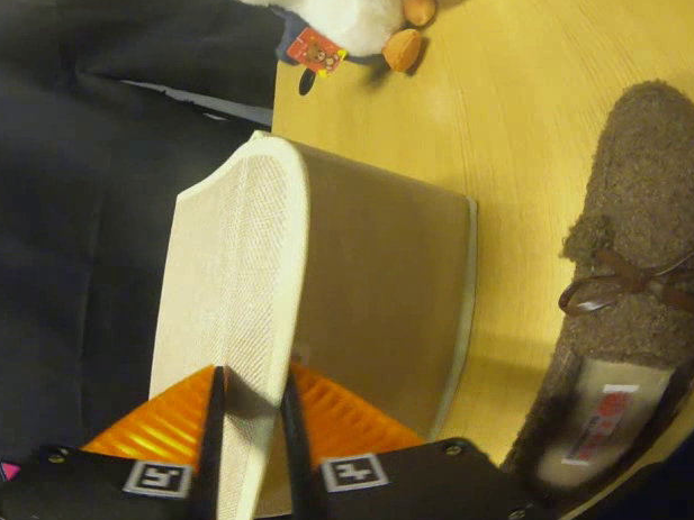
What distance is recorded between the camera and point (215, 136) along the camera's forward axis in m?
0.922

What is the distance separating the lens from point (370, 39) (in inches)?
11.66

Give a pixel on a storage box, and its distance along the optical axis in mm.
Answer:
(389, 294), 196 mm

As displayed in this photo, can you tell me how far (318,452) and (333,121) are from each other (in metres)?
0.477

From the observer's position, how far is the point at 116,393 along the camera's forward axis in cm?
78.9

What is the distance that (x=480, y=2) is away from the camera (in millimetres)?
243

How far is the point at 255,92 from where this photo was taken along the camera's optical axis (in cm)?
89.5

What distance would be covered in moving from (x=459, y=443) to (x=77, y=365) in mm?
994

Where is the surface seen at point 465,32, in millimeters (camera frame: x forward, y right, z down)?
(267, 127, -228)

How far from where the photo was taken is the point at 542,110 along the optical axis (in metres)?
0.218

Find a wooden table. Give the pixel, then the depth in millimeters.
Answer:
[530,91], 224 millimeters

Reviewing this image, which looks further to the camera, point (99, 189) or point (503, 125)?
point (99, 189)

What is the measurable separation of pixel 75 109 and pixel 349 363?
1016 mm

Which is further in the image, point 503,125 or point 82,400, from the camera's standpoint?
point 82,400

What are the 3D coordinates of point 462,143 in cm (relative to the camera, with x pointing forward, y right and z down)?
(28.7, 10.3, -10.7)

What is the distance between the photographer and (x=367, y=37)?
0.293 m

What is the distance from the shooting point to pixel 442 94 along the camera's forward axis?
304 mm

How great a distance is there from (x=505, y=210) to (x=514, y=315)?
0.274ft

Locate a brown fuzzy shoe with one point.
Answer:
(642, 271)

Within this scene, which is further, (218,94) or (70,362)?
(218,94)
